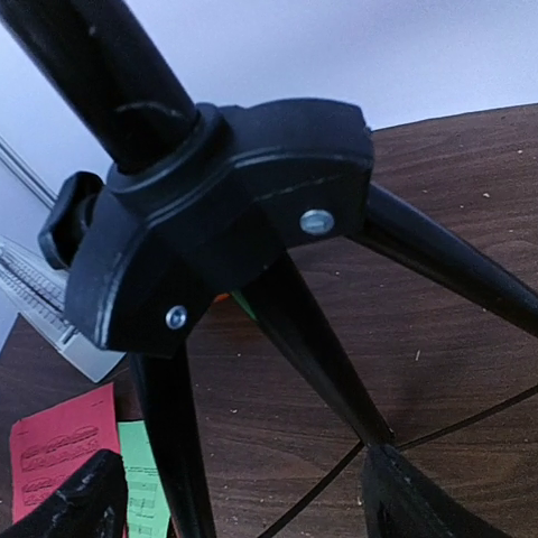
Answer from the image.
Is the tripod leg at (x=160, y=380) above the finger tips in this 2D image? Yes.
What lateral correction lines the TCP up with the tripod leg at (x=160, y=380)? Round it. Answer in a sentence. I'd say 2cm left.
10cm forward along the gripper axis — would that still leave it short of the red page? Yes
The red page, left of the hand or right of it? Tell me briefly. Left, no doubt.
